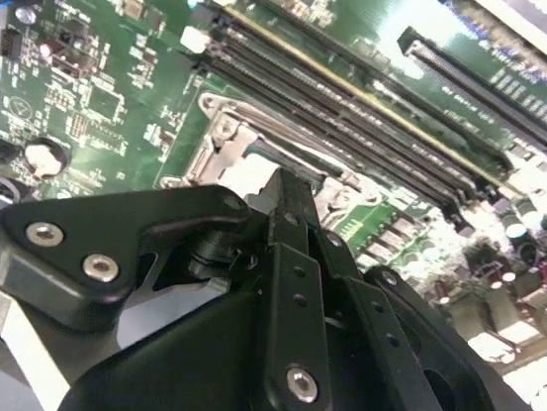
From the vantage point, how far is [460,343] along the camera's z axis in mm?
102

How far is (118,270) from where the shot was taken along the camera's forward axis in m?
0.071

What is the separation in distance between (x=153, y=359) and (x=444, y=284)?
0.699 feet

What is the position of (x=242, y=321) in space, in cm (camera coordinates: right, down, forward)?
(-0.6, 2.3, 7.9)

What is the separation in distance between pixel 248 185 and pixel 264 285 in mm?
120

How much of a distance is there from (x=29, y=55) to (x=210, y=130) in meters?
0.094

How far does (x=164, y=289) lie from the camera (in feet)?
0.332

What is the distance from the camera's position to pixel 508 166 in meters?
0.173

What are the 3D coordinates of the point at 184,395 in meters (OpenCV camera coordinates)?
(-0.014, 0.029, 0.059)

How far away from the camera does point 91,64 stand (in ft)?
0.592

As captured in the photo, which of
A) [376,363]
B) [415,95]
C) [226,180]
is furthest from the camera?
[226,180]

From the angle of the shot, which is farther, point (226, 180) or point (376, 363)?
point (226, 180)

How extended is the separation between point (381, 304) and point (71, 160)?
7.64 inches

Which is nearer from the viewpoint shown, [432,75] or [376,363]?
[376,363]

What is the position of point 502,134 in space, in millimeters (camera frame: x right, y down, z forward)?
(103, -32, 177)

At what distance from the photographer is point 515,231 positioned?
19.8cm

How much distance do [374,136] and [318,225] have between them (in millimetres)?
73

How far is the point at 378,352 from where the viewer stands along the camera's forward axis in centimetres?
7.8

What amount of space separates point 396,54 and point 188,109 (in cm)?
9.7

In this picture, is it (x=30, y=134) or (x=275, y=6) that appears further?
(x=30, y=134)

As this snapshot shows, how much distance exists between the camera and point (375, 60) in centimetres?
16.6

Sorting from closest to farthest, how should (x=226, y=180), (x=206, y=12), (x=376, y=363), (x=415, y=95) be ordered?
(x=376, y=363), (x=206, y=12), (x=415, y=95), (x=226, y=180)

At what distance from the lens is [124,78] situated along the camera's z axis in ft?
0.607
